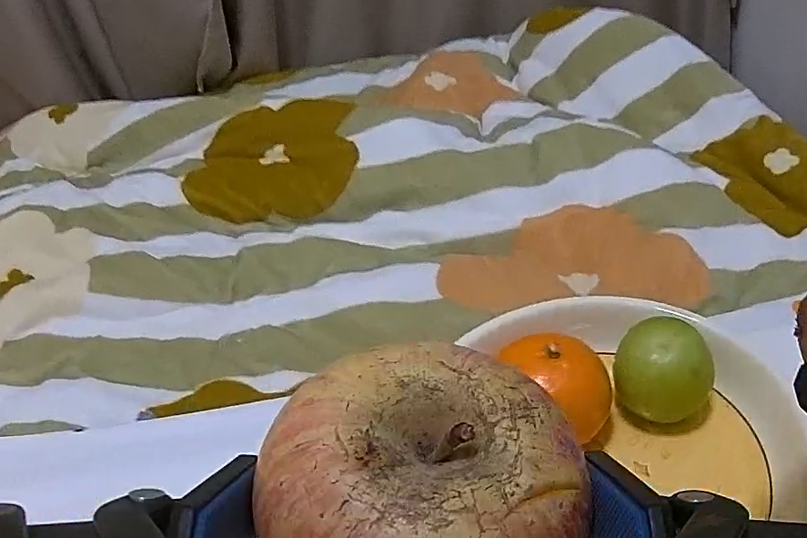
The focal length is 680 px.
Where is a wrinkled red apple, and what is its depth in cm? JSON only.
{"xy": [423, 500], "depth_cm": 11.2}
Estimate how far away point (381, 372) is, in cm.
13.5
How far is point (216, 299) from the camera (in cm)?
75.7
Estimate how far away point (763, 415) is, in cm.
31.2
